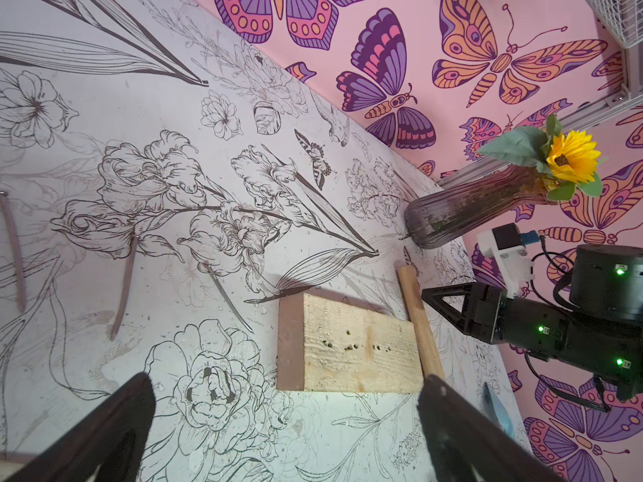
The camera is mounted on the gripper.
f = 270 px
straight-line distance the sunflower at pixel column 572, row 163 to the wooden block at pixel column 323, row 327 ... 41 centimetres
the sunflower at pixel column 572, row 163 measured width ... 7 centimetres
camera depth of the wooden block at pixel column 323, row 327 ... 26 centimetres
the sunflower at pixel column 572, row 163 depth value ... 37 centimetres
